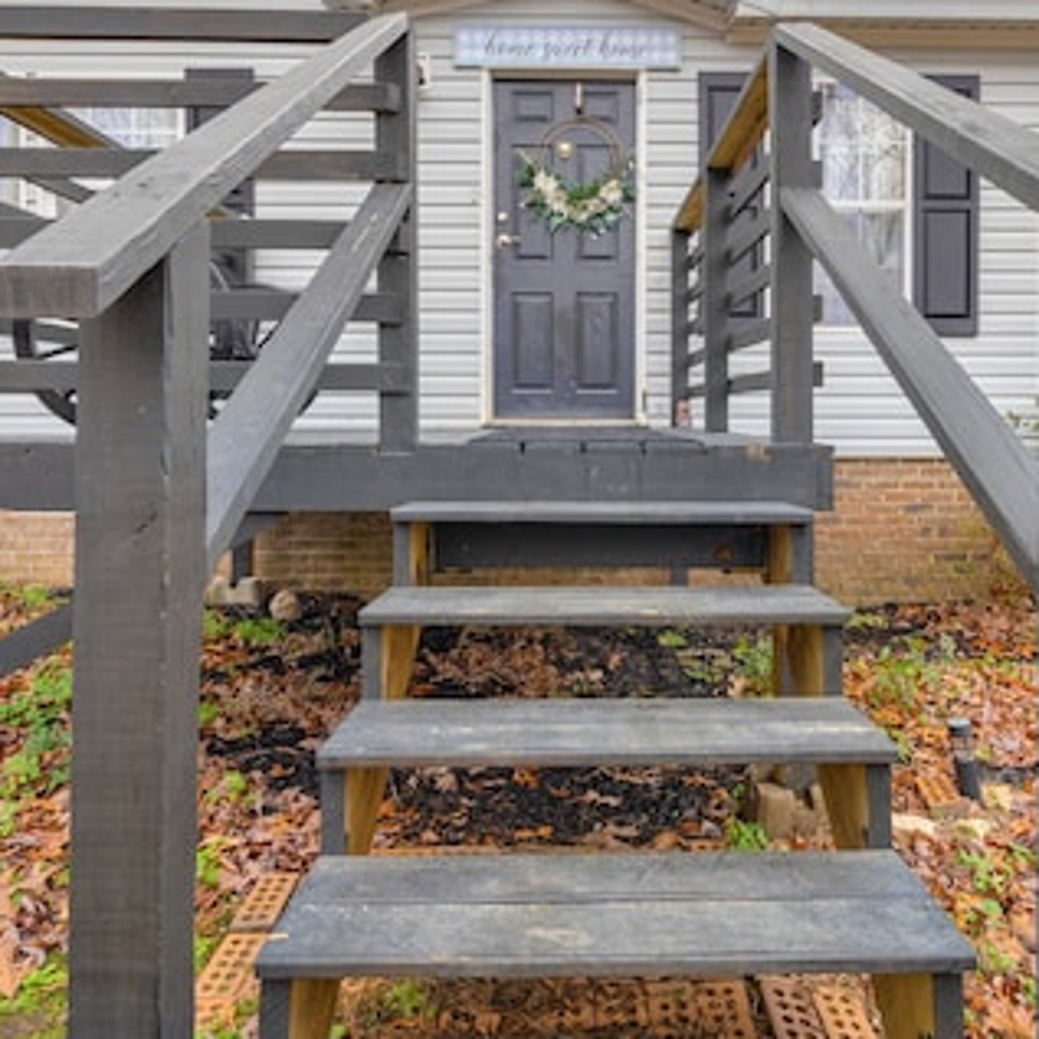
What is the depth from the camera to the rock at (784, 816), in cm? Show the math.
Edge pixels: (753, 812), (824, 812)
True span across the view: about 19.2 cm
Span in the image = 824 - 753 = 71 px
Focal length: about 1020 px
Distance = focal length * true span / span in the image = 1020 * 19.2 / 71 = 275.8 cm
